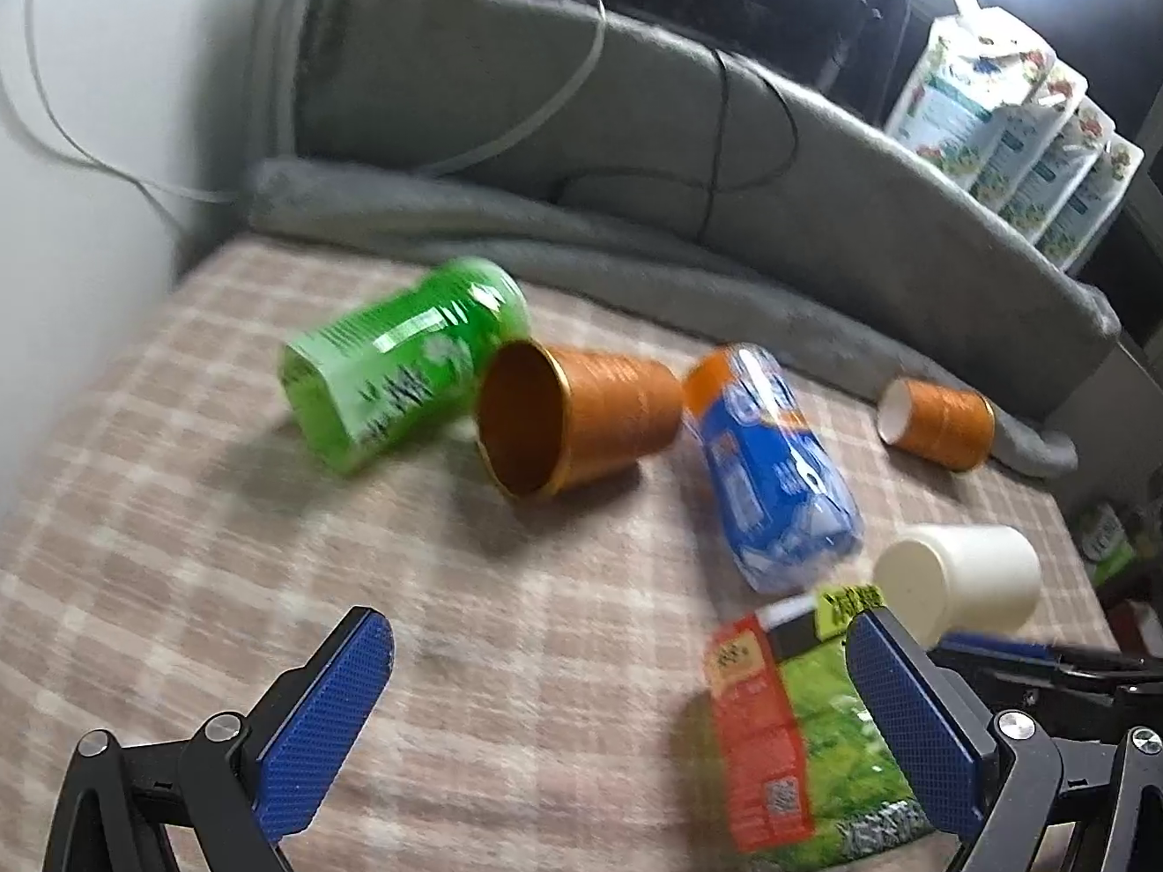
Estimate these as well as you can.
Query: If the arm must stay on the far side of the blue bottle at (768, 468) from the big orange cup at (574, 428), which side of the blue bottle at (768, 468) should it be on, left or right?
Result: right
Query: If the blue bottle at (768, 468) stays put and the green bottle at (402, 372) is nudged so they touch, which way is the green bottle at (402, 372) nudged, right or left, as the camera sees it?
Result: right
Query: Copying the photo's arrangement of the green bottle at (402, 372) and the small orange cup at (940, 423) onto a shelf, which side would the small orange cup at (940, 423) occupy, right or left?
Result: right
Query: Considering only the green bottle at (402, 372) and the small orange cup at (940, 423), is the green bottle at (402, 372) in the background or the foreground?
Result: the foreground
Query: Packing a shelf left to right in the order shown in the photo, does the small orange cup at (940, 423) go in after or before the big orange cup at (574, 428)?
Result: after
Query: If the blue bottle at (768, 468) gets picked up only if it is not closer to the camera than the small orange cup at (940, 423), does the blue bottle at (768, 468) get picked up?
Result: no
